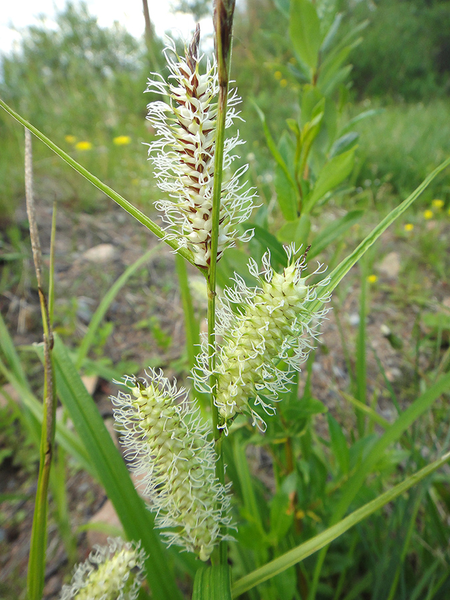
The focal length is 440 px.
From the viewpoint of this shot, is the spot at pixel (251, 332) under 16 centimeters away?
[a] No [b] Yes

b

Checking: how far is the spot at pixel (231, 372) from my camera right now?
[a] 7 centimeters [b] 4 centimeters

a

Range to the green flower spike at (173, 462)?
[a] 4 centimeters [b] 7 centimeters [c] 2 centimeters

b

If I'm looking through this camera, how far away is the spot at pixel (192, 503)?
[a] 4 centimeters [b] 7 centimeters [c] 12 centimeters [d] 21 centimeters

b

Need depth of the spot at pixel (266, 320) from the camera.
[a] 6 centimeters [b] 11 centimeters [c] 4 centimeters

a

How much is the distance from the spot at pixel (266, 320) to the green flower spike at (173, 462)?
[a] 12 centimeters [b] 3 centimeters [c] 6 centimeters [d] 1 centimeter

b

